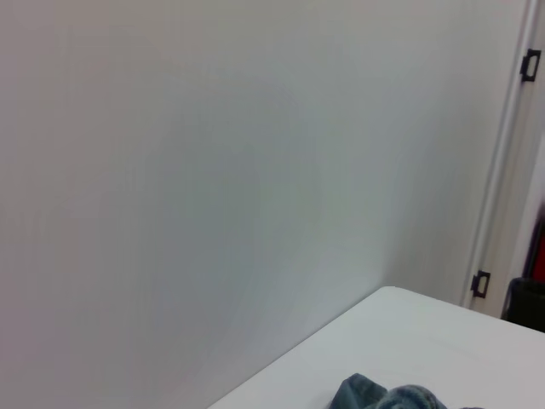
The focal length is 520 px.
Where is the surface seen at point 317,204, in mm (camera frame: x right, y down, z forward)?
(60, -2, 613)

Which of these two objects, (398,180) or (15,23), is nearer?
(15,23)

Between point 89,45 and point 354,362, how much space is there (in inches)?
19.09

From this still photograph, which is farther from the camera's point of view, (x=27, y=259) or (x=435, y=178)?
(x=435, y=178)

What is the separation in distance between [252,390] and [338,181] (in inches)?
10.49

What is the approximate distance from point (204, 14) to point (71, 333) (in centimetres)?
24.9

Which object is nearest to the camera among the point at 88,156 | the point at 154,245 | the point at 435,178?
the point at 88,156

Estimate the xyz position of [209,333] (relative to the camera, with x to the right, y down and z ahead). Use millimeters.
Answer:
(-54, 121, 495)

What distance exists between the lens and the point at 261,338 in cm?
58.2

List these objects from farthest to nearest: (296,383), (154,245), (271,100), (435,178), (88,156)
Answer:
(435,178)
(296,383)
(271,100)
(154,245)
(88,156)

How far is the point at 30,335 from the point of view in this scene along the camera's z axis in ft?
1.07

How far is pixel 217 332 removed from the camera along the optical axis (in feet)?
1.65

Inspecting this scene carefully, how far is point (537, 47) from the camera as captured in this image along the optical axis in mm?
1981

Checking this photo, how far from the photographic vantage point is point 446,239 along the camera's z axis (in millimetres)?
1158

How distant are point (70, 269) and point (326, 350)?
40.7 centimetres

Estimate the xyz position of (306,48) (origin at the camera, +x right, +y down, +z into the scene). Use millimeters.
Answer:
(40, -158, 520)

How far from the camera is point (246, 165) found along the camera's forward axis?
0.48 m

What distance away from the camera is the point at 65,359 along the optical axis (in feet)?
1.17

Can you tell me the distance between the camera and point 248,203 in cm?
49.4

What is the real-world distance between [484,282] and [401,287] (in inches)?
58.68

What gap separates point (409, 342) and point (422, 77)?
39.4 centimetres

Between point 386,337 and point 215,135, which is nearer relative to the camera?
point 215,135

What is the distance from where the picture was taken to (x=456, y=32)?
87.1 centimetres
